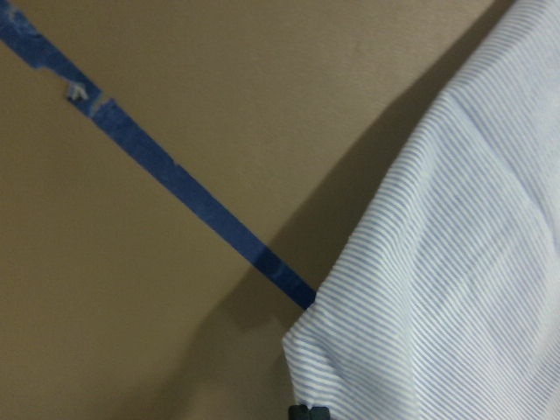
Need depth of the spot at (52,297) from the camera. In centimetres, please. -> roughly 15.4 centimetres
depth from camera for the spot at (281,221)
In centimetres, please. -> roughly 18.1 centimetres
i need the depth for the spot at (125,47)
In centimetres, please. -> roughly 14.3 centimetres
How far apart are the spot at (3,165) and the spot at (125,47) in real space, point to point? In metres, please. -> roughly 0.058 metres
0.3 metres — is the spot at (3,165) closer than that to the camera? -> yes
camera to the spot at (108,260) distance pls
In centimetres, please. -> roughly 15.8 centimetres
